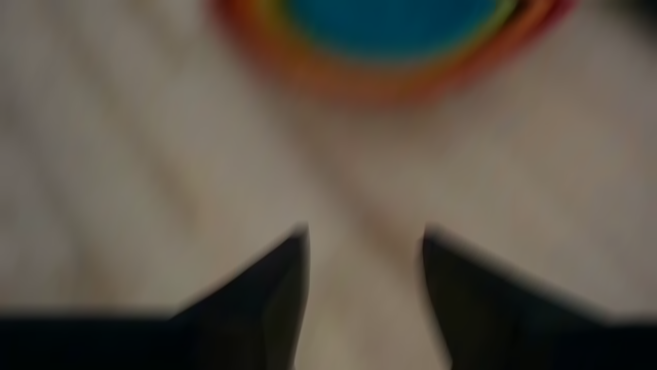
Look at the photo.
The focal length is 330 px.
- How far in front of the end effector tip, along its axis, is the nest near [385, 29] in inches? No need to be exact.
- Approx. 7 in
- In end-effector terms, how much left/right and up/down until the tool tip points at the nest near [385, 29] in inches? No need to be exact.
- 1 in right / 3 in up
